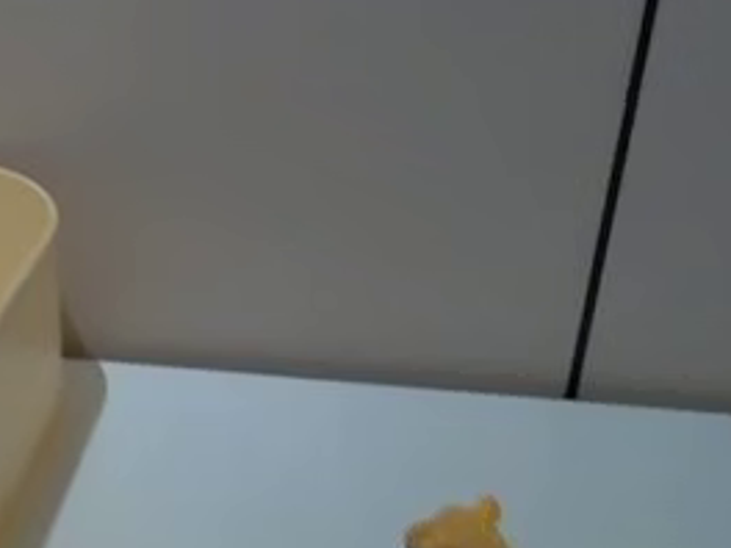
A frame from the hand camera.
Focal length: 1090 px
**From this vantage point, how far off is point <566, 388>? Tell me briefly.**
Around 43.2 centimetres.

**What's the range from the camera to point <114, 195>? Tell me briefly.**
About 40.1 centimetres from the camera.

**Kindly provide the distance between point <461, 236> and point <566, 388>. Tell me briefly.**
~7.8 centimetres

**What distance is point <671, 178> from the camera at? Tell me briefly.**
I'd estimate 39.0 centimetres.

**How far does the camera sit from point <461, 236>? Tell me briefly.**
40.5 centimetres, roughly.

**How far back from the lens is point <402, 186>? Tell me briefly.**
Maybe 39.5 centimetres.

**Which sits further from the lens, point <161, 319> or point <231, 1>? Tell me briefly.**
Point <161, 319> is more distant.

